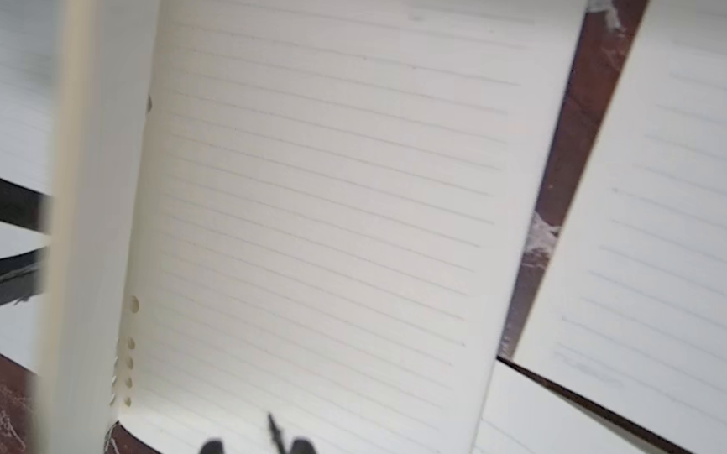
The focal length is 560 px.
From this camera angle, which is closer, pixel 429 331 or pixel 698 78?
pixel 698 78

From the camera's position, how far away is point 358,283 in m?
0.213

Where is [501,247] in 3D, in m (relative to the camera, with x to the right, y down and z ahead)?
(0.041, 0.004, 0.194)

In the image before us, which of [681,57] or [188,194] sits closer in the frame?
[681,57]

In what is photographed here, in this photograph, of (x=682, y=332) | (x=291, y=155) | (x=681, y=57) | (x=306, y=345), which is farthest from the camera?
(x=306, y=345)

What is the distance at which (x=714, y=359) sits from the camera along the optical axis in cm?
18.6

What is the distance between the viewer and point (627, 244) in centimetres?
18.3

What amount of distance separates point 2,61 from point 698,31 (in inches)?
10.53

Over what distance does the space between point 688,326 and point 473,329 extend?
0.058 m

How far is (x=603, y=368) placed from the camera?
0.641 ft

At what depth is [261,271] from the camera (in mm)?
224

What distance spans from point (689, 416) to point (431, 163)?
0.098m

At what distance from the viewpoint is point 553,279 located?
0.192 m

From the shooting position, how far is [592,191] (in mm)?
181

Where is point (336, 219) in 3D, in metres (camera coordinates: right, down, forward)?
(-0.011, -0.003, 0.208)

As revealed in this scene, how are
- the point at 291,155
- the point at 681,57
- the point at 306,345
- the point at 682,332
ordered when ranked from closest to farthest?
the point at 681,57 → the point at 682,332 → the point at 291,155 → the point at 306,345

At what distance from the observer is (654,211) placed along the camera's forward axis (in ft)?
0.584

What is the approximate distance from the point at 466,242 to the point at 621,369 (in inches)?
2.16

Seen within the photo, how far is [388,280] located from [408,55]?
7.3 centimetres

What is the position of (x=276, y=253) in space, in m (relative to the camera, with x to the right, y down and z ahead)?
(-0.035, 0.009, 0.219)

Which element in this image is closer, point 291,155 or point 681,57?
point 681,57

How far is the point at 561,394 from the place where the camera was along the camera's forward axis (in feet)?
0.667

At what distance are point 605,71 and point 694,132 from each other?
1.02 inches
